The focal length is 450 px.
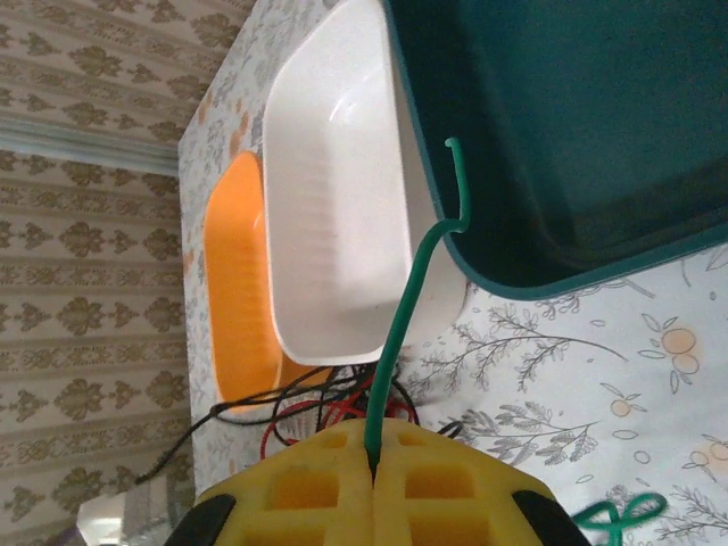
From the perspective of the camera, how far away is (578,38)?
0.231m

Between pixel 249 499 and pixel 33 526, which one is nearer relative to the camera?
pixel 249 499

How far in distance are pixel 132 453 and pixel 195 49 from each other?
2.205ft

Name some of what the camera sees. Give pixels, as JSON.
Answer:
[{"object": "green cable", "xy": [414, 286]}]

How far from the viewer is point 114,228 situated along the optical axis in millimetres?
839

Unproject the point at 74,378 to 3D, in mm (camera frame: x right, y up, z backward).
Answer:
(-491, -177, -737)

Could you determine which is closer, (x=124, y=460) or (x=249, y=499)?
(x=249, y=499)

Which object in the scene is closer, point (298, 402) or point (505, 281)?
point (505, 281)

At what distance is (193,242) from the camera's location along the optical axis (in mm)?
770

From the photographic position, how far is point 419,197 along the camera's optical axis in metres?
0.269

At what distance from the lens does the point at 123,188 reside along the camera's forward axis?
34.20 inches

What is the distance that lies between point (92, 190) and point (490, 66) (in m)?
0.819

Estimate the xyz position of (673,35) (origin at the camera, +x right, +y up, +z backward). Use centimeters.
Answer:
(13.7, 10.6, -19.6)

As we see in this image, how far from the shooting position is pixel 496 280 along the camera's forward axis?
0.648ft

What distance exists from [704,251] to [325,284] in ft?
0.894

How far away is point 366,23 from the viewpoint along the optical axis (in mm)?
323

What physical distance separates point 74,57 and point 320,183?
0.522m

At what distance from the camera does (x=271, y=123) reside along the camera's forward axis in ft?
1.266
